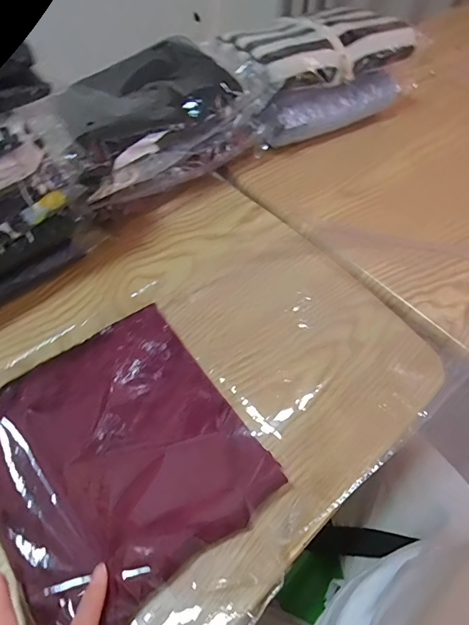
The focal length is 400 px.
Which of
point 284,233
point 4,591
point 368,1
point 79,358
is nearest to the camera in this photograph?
point 4,591

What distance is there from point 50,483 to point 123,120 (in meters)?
0.36

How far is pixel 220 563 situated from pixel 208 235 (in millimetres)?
342

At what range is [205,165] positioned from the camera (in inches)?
20.92

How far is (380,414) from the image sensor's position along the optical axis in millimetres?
359

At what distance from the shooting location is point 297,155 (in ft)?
1.93

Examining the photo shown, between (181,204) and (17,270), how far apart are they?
21.2 cm

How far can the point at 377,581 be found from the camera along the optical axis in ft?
1.26

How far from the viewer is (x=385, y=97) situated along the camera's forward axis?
1.989ft

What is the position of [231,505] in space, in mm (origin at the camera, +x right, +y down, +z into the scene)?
(-2, 131, 274)

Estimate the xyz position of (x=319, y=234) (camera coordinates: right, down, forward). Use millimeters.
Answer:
(104, -97, 497)

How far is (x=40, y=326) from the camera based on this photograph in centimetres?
41.0

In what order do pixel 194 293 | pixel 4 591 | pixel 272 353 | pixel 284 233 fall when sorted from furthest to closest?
pixel 284 233, pixel 194 293, pixel 272 353, pixel 4 591

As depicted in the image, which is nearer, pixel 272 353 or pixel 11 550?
pixel 11 550

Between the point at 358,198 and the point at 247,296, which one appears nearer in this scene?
the point at 247,296

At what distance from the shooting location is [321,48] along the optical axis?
0.53m

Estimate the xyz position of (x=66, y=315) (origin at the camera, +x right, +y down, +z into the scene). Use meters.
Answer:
(-0.173, 0.003, 0.416)

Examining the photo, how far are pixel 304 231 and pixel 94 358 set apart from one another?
0.957ft

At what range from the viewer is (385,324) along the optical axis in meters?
0.42

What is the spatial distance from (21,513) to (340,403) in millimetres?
265

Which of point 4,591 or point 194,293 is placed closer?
point 4,591

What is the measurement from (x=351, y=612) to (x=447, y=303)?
0.31 metres

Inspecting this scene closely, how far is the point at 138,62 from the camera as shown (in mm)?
496
